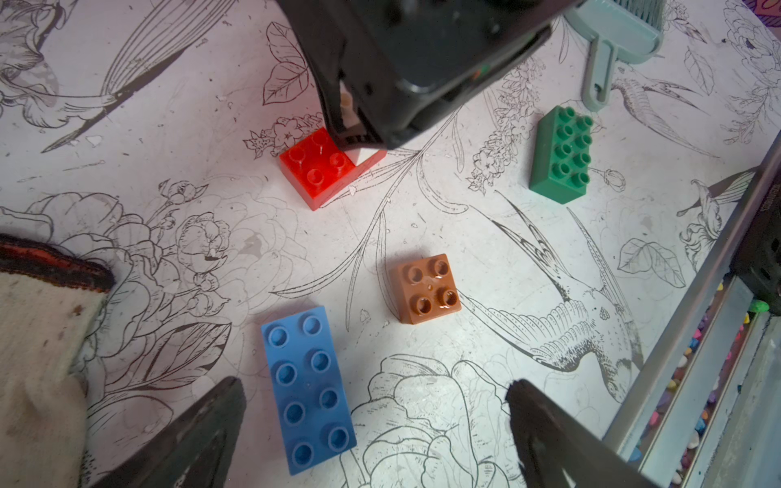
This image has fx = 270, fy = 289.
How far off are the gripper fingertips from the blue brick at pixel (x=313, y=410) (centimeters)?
It's 5.5 centimeters.
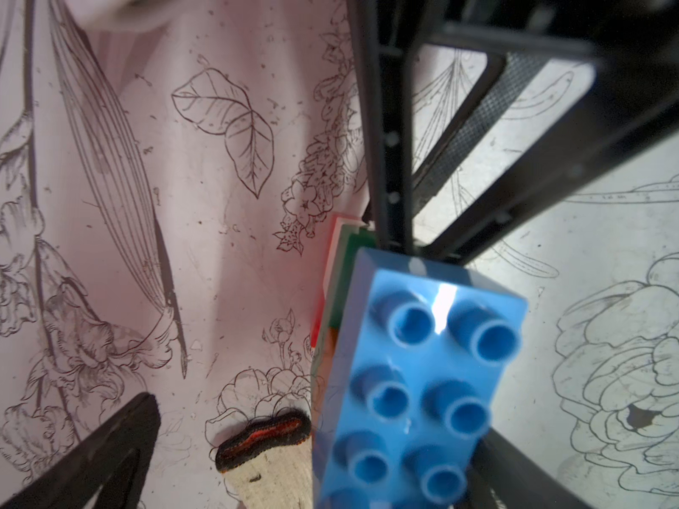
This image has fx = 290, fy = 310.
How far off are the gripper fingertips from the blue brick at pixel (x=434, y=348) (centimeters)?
It's 5.4 centimeters.
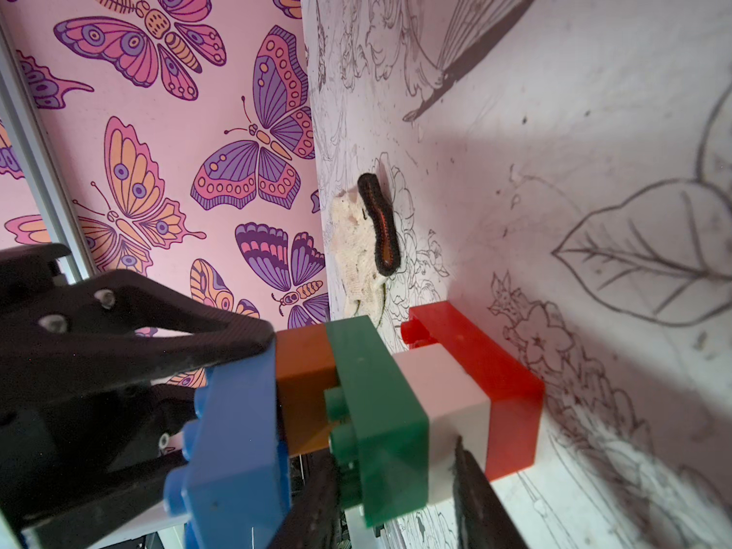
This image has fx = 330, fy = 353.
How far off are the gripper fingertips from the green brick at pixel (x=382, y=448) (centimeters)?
It's 1.7 centimeters.
